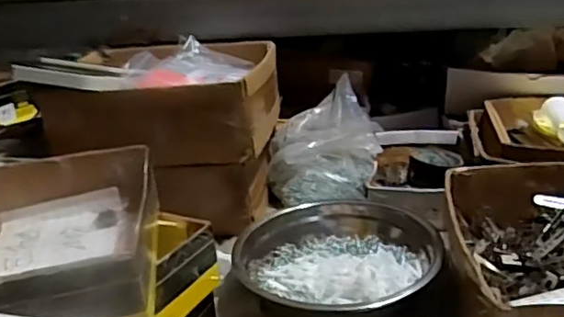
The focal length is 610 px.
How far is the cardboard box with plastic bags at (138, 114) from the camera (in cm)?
92.9
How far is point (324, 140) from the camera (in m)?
0.922
